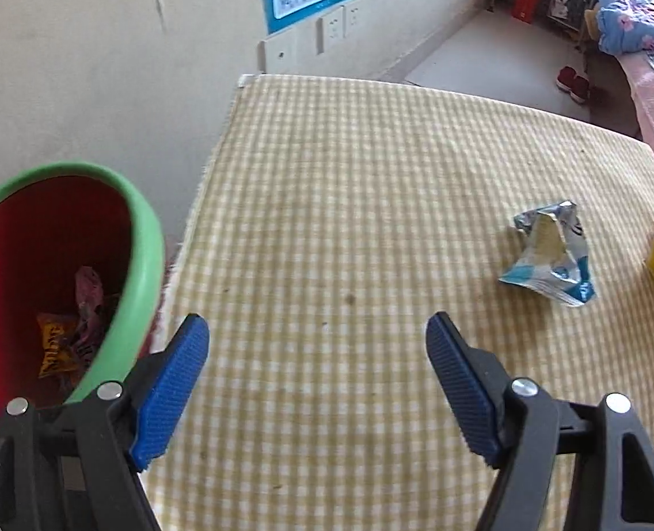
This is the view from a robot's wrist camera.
- camera depth of pixel [149, 492]: 154 mm
- front-most of pixel [461, 515], pixel [474, 118]: pixel [461, 515]
- point-to-point distance pixel [461, 515]–pixel [149, 492]: 174 mm
- pixel [506, 33] z distance from camera: 1444 mm
- pixel [323, 311] depth: 217 mm
- dist pixel [552, 226] to pixel [422, 49]: 1226 mm
- viewer distance to pixel [552, 226]: 211 mm
